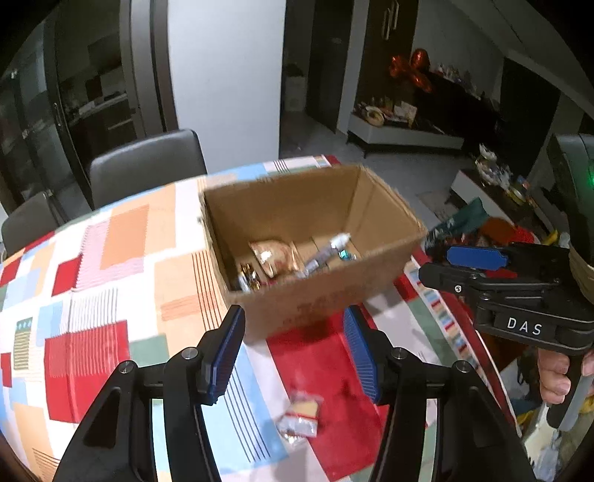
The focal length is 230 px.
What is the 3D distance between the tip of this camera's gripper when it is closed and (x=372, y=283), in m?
0.173

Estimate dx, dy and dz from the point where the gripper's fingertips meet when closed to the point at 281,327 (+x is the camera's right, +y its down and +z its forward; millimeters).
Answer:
(-15, 59, 142)

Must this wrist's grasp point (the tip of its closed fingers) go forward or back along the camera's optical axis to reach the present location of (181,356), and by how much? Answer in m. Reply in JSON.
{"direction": "back", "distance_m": 0.057}

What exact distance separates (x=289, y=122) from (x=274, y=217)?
2931mm

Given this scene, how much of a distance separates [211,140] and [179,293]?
3.720ft

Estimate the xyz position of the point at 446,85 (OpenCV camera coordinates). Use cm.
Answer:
(195.9, -214.5, 184.3)

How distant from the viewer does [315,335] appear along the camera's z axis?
1.000 ft

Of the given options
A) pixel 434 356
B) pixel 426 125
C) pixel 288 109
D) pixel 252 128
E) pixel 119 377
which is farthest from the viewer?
pixel 288 109

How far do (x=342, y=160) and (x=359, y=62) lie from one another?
44.55 inches

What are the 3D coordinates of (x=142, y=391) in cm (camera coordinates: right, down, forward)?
(-5.8, 5.3, 6.0)

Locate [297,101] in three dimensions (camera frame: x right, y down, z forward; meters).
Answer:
(0.054, -2.296, 2.922)

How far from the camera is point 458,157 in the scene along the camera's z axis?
2732 millimetres

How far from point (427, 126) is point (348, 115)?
1069mm

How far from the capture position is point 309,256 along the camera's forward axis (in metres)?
0.380

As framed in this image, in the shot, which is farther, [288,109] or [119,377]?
[288,109]

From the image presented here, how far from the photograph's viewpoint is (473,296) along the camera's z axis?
0.322ft

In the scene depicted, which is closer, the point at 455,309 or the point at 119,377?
the point at 119,377

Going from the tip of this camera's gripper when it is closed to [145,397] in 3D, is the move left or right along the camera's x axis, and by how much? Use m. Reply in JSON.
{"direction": "left", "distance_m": 0.057}

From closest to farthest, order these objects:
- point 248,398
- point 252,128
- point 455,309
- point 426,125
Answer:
point 248,398
point 455,309
point 252,128
point 426,125

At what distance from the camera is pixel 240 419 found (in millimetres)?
223

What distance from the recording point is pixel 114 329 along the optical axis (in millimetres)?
273

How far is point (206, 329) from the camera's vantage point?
0.299 metres

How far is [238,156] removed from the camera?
131.1 centimetres

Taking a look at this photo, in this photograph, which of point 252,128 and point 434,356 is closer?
point 434,356

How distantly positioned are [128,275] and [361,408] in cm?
43.8

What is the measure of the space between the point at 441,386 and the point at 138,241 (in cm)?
50.3

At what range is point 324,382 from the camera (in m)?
0.262
